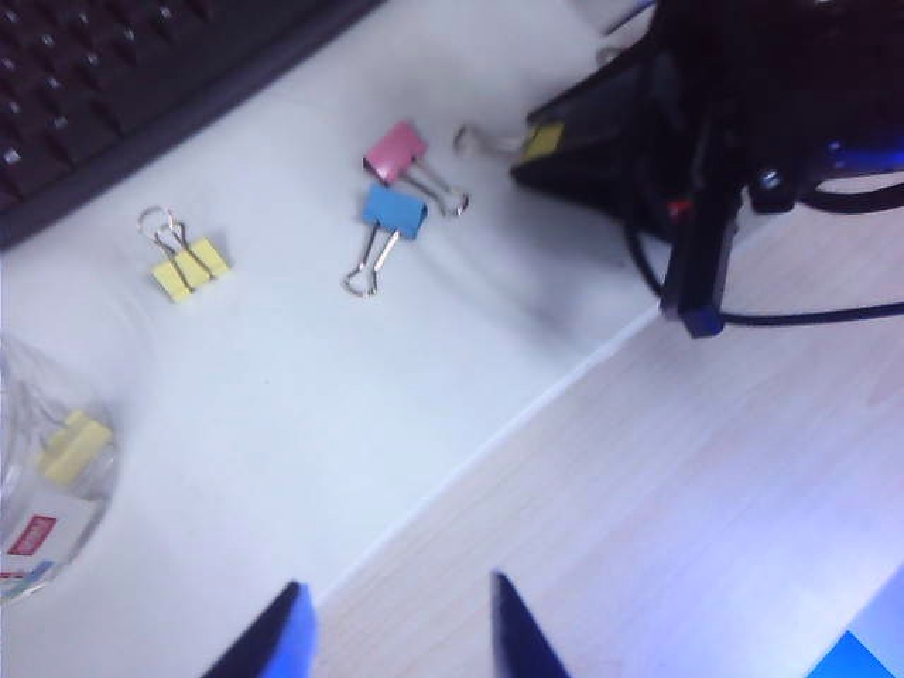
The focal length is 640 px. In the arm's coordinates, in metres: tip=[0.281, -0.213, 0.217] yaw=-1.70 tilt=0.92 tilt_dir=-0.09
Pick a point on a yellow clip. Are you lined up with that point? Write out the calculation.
Yellow clip: pixel (76, 444)
Where the gripper would land if lowered straight down: (458, 614)
Error right in the picture: about -0.134 m
Error up in the picture: about 0.051 m
Picture right, in the arm's axes = (cos(yaw), sin(yaw)) = (cos(-1.70), sin(-1.70)) = (-0.129, -0.992)
Picture up, in the arm's axes = (-sin(yaw), cos(yaw)) = (0.992, -0.129)
Move = error right * picture right + error up * picture up = -0.134 * (-0.129, -0.992) + 0.051 * (0.992, -0.129) = (0.068, 0.126) m
Goal = tip + move = (0.281, -0.213) + (0.068, 0.126) = (0.349, -0.087) m
Distance to move = sqrt(0.068^2 + 0.126^2) = 0.143 m
Lined up (within 0.02 m)? 0.143 >= 0.02, so no
